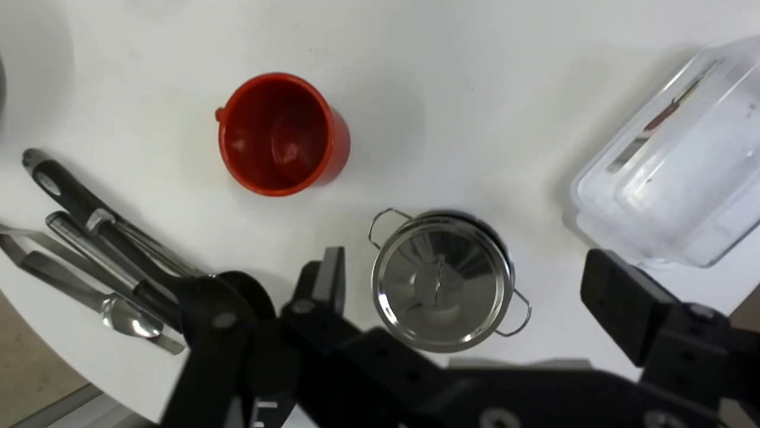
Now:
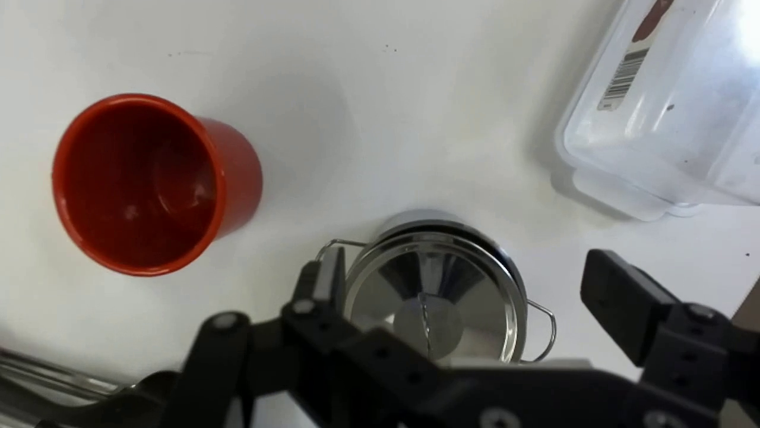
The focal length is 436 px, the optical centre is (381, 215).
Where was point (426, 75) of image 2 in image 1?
[490, 112]
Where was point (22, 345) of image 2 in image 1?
[142, 224]
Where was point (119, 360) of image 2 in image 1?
[206, 255]
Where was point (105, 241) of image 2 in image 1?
[241, 165]
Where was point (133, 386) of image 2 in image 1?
[212, 276]
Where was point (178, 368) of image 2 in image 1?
[246, 274]
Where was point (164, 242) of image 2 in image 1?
[271, 178]
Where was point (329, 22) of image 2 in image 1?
[431, 55]
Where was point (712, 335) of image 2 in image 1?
on the gripper
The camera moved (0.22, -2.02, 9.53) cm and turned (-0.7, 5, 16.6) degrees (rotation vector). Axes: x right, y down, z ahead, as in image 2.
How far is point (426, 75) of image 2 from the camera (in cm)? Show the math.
Same point in image 1: (490, 112)
Lens distortion: small
With the camera's turn undone = (490, 112) rotated by (0.7, -5, -16.6) degrees = (417, 87)
Parallax in y = 87 − 75 = 12 px
Pixels from centre = 87 − 215 = -128 px
Depth = (focal length × move down − pixels from centre × move ahead) ÷ parallax = (436 × (-2.02) − (-128) × 9.53) ÷ 12 = (-880.72 − (-1219.84)) ÷ 12 = 339.12 ÷ 12 = 28.3 cm
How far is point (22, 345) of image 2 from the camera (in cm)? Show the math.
Same point in image 1: (142, 224)
Lens distortion: small
With the camera's turn undone = (142, 224) rotated by (0.7, -5, -16.6) degrees = (103, 296)
Parallax in x = 103 − 22 = 81 px
Pixels from centre = 103 − 381 = -278 px
Depth = (focal length × move right − pixels from centre × move ahead) ÷ parallax = (436 × 0.22 − (-278) × 9.53) ÷ 81 = (95.92 − (-2649.34)) ÷ 81 = 2745.26 ÷ 81 = 33.9 cm
